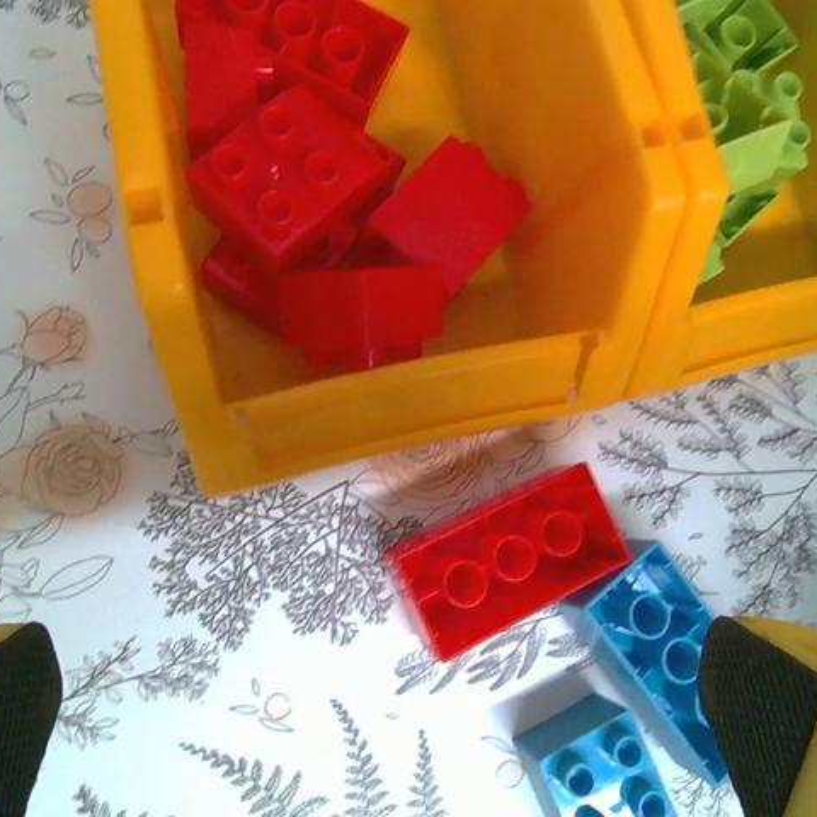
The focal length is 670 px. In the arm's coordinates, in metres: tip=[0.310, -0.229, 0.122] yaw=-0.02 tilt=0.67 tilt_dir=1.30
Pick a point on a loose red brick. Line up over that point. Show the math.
Loose red brick: pixel (509, 557)
Spot straight below the gripper: (306, 594)
Offset right in the image ≈ 0.056 m
Offset up in the image ≈ 0.010 m
Image right, in the arm's axes = (cos(yaw), sin(yaw)) = (cos(-0.02), sin(-0.02)) = (1.000, -0.020)
Image up, in the arm's axes = (-sin(yaw), cos(yaw)) = (0.020, 1.000)
Move = offset right × image right + offset up × image up = 0.056 × (1.000, -0.020) + 0.010 × (0.020, 1.000) = (0.056, 0.009) m
New position = tip + move = (0.310, -0.229) + (0.056, 0.009) = (0.366, -0.220) m
Distance to move = √(0.056² + 0.009²) = 0.057 m
Lined up already (within 0.02 m)? 0.057 ≥ 0.02, so no
